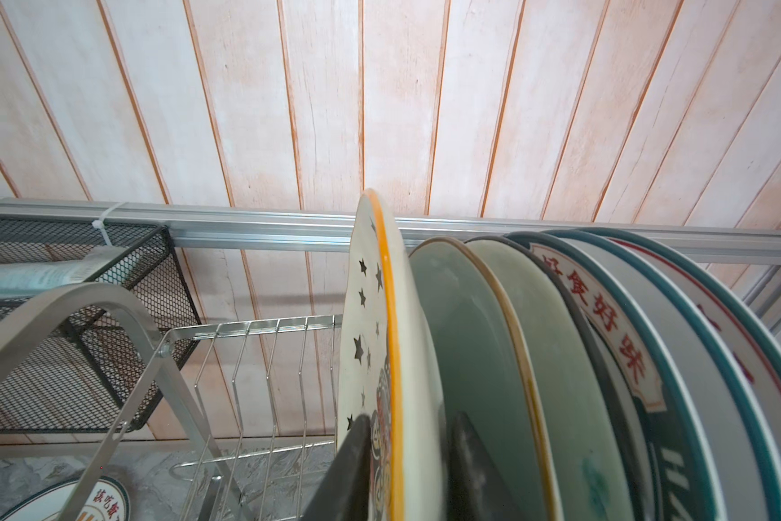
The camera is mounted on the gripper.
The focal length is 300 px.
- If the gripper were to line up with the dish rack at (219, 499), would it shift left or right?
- My answer: left.
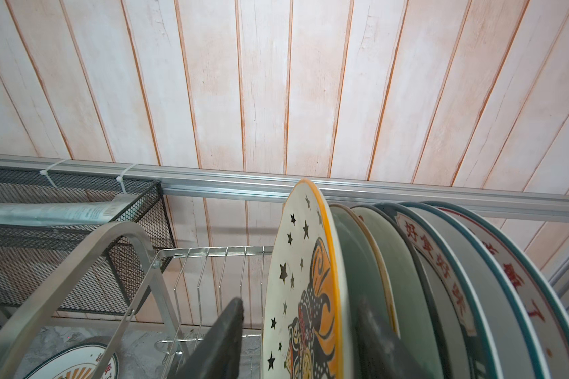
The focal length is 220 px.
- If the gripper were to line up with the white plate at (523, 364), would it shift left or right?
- My answer: right.
